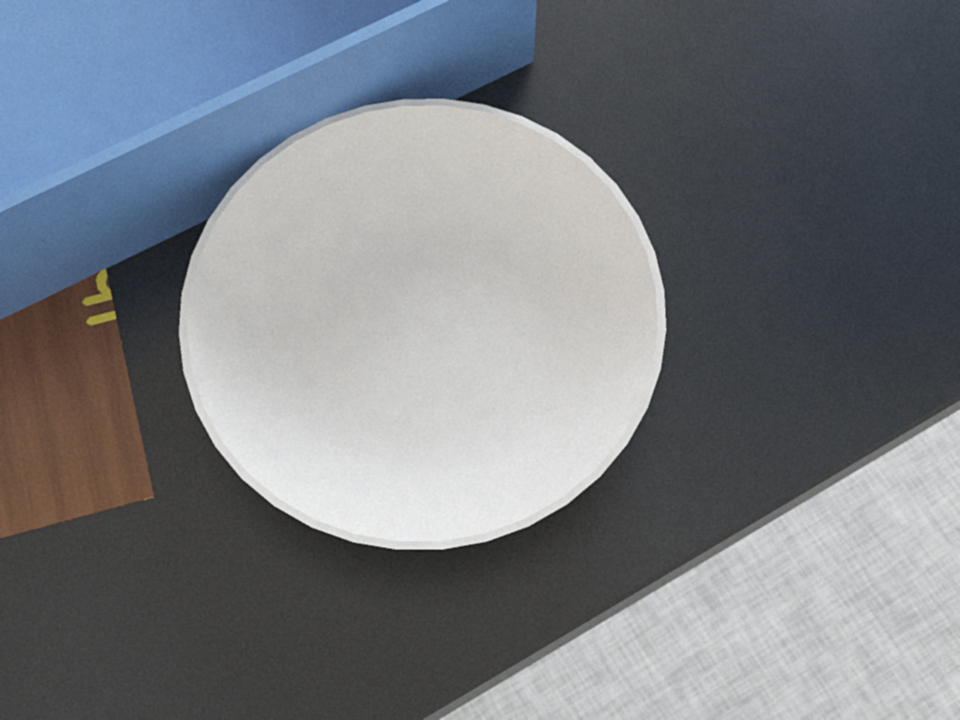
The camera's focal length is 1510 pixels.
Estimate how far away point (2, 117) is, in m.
0.64
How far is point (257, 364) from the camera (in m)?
0.59
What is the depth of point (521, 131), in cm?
60.6
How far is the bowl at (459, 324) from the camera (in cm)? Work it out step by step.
Actual size ≈ 18.5 cm
Edge pixels: (180, 324), (665, 324)
Apparent size = 665 − 180 = 485 px
Distance = focal length × actual size ÷ apparent size = 1510 × 18.5 ÷ 485 = 57.6 cm
